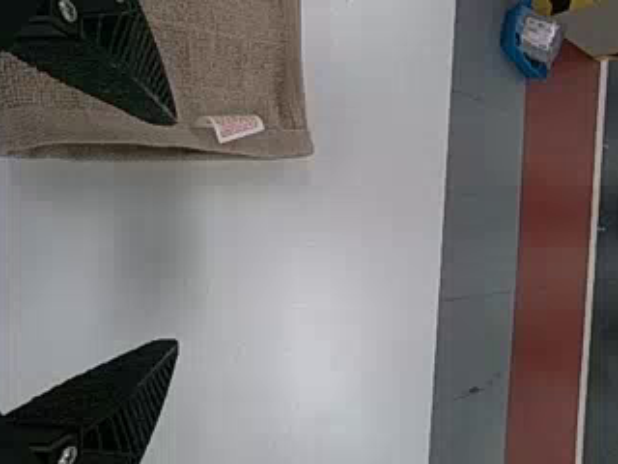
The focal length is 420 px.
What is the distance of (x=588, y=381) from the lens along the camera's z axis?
2496 mm

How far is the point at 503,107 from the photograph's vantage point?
1.806 meters

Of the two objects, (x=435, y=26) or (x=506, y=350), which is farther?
(x=506, y=350)

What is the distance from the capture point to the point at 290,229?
0.934 feet

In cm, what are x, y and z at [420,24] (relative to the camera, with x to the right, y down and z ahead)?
(9.3, -17.3, 34.0)

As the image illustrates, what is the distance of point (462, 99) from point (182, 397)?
167.8cm

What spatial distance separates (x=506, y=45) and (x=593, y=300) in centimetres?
171.8

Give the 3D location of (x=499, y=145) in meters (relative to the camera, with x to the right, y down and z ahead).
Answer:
(0.853, -0.385, 1.808)

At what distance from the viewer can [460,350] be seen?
172.1cm

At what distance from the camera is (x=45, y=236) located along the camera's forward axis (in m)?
0.211

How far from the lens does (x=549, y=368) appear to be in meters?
2.192

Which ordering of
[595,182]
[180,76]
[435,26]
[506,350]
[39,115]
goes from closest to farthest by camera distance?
[39,115] → [180,76] → [435,26] → [506,350] → [595,182]

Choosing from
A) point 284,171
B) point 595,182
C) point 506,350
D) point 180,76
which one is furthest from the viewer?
point 595,182

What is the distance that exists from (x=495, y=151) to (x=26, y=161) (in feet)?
6.167

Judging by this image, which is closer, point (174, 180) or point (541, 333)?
point (174, 180)

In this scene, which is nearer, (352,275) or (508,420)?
(352,275)

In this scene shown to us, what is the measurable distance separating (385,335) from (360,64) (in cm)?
21.1

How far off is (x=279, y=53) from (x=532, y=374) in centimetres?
232.8

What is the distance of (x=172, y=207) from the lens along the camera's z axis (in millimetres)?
242

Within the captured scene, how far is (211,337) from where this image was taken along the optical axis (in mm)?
257

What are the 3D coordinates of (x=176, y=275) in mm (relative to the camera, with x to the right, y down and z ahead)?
(-74, 25, 245)

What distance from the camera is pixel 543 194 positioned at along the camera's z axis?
2.061m

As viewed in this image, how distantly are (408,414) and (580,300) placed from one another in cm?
255.7
